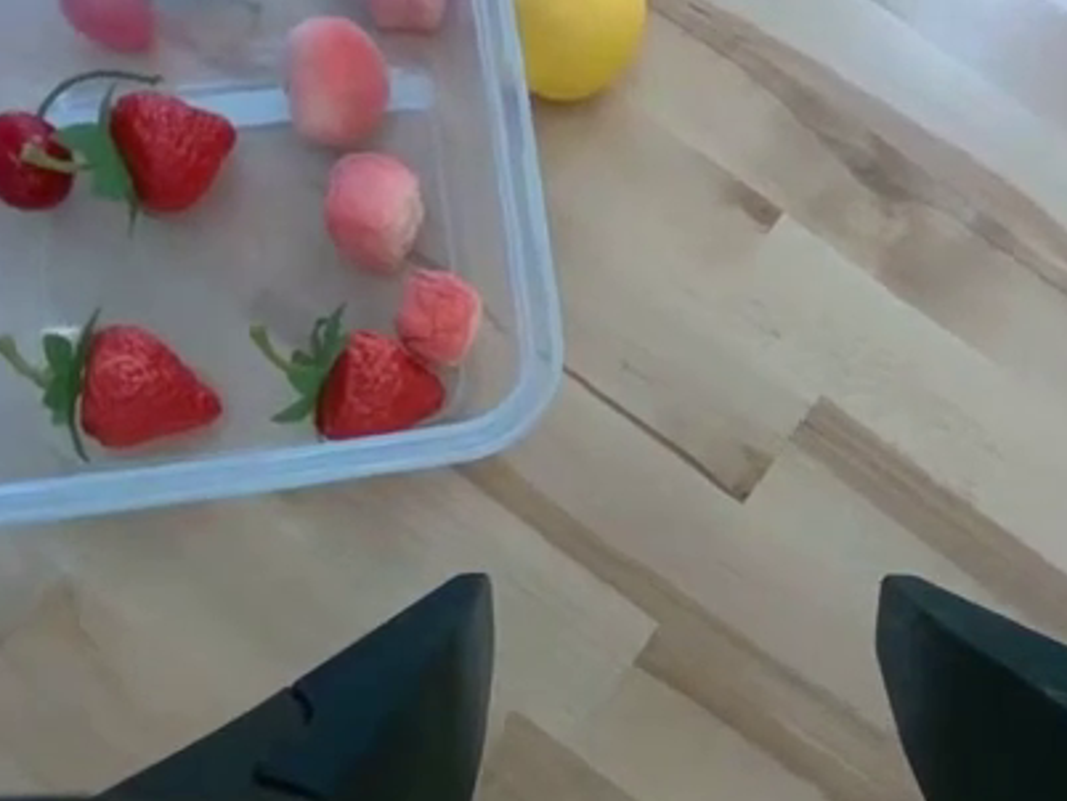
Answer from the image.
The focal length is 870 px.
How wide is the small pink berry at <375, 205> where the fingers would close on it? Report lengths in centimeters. Around 2.7 cm.
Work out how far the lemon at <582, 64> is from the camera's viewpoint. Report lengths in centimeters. Around 25.7 cm.
